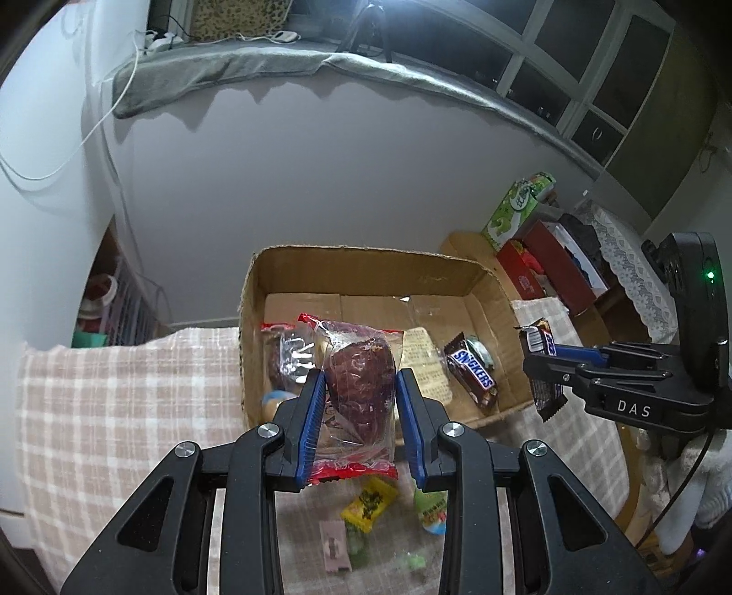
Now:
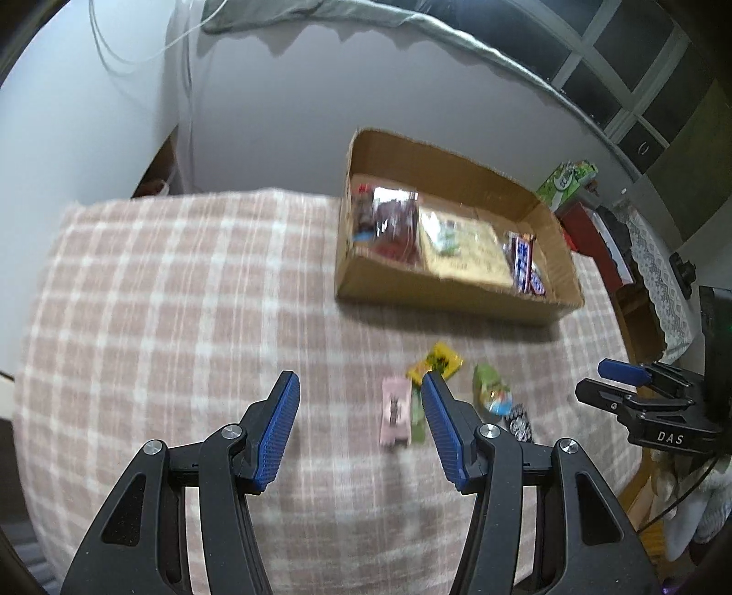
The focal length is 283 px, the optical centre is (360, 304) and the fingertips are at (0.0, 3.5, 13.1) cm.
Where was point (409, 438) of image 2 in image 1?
[350, 567]
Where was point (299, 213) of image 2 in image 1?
[215, 359]
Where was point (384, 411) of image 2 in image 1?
[324, 547]
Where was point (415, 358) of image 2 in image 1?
[349, 497]
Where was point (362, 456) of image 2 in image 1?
[312, 581]
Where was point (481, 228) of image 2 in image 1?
[410, 342]
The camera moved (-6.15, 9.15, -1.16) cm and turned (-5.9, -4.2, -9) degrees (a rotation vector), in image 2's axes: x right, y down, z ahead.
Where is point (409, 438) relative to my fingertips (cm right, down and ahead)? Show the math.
In image 1: (350, 567)
Lens distortion: too large to triangulate
Depth ≈ 18.0 cm
Right of the camera ≈ 3.4 cm
Down from the camera ≈ 9.4 cm
From the fingertips = (right, down, depth) - fingertips = (3.4, 9.4, 18.0) - (0.0, 3.5, 13.1) = (3.4, 5.9, 4.9) cm
Would the fingertips close on that exact spot? no
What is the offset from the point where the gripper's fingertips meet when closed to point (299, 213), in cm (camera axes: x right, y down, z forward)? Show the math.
In image 1: (215, 359)
Lens distortion: too large to triangulate
Depth ≈ 25.3 cm
Right of the camera ≈ -5.8 cm
Down from the camera ≈ -8.6 cm
From the fingertips = (right, down, depth) - fingertips = (-5.8, -8.6, 25.3) - (0.0, 3.5, 13.1) = (-5.8, -12.1, 12.2) cm
Would the fingertips close on that exact spot? no
